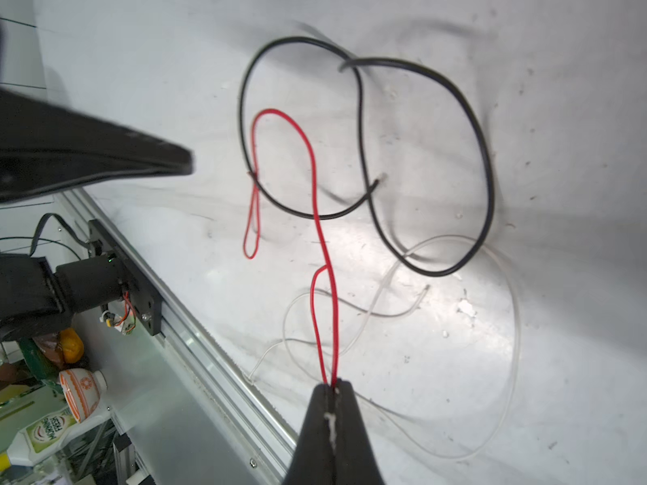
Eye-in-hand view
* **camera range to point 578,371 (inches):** 4.3
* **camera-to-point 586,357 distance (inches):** 4.2
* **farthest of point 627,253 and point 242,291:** point 242,291
